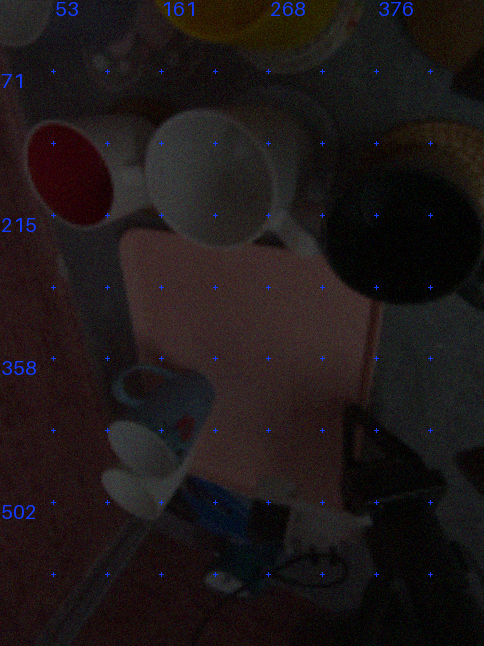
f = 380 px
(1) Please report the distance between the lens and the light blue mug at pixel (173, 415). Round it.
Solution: Close to 17 in.
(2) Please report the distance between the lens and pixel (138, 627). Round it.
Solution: It's 28 in away.
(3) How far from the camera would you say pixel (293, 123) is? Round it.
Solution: Roughly 10 in from the viewpoint.
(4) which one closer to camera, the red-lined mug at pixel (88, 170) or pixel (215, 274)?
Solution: The red-lined mug at pixel (88, 170).
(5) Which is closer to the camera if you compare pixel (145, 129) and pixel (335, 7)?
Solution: Pretty sure it's pixel (335, 7).
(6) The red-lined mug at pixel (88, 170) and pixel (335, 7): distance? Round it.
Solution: 9 in or so.
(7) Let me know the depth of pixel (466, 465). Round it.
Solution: 4 in from the camera.
